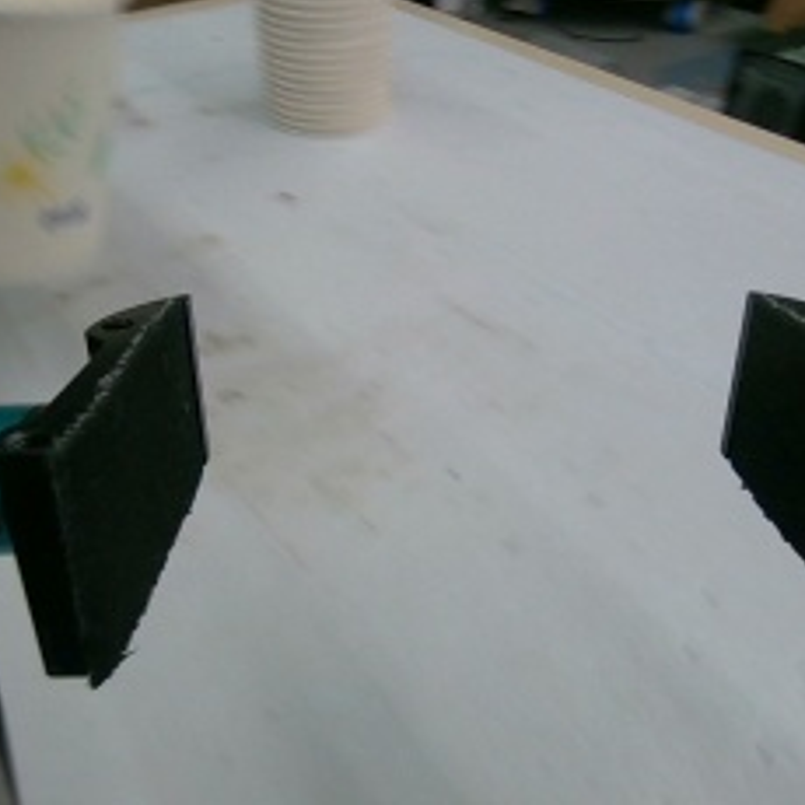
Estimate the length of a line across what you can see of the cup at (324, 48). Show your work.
Physical size: about 6.8 cm
Edges: (262, 50), (388, 46)
Apparent size = sqrt((388 - 262)^2 + (50 - 46)^2) = 126 px
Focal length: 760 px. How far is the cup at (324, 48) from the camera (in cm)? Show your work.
Distance = focal length * physical size / apparent size = 760 * 6.8 / 126 = 41.0 cm
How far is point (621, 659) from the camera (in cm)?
19.6
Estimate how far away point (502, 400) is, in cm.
26.8
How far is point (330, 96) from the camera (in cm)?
41.4
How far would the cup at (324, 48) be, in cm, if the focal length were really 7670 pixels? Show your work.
Distance = focal length * physical size / apparent size = 7670 * 6.8 / 126 = 413.9 cm
